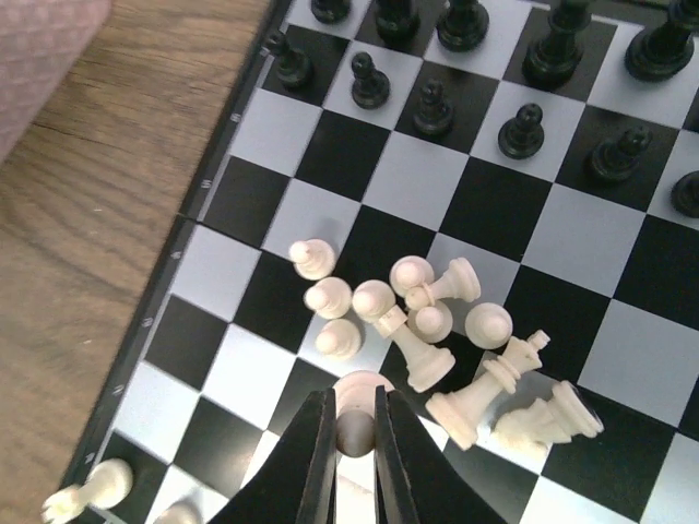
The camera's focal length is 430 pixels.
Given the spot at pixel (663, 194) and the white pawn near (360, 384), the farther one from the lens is the spot at pixel (663, 194).
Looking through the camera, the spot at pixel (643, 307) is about 14.2 cm away.
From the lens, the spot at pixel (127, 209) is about 21.2 cm away.
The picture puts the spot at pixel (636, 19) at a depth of 15.3 cm.
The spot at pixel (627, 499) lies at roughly 13.6 cm from the camera.
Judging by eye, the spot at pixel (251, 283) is 17.5 cm from the camera.
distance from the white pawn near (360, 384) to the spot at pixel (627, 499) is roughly 10.2 cm
